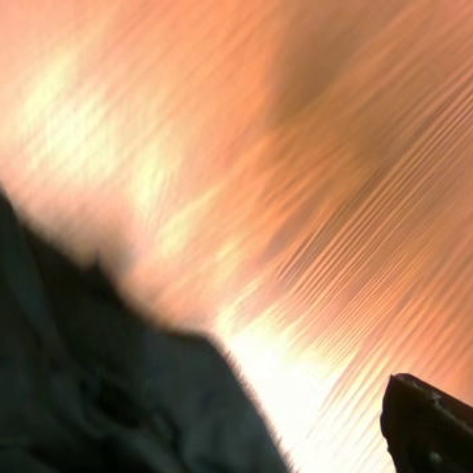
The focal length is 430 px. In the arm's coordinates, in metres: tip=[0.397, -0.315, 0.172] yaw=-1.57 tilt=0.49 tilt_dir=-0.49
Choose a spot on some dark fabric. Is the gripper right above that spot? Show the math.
Dark fabric: pixel (112, 393)
Going straight down, the gripper lands at: (114, 284)
Error right in the image ≈ 0.000 m
Error up in the image ≈ -0.070 m
Image right, in the arm's axes = (cos(yaw), sin(yaw)) = (cos(-1.57), sin(-1.57)) = (0.001, -1.000)
Image up, in the arm's axes = (-sin(yaw), cos(yaw)) = (1.000, 0.001)
Move = error right × image right + error up × image up = 0.000 × (0.001, -1.000) + (-0.070) × (1.000, 0.001) = (-0.070, 0.000) m
Goal = tip + move = (0.397, -0.315) + (-0.070, 0.000) = (0.327, -0.315) m
Distance to move = √((-0.070)² + 0.000²) = 0.070 m
Lined up (within 0.02 m)? 0.070 ≥ 0.02, so no
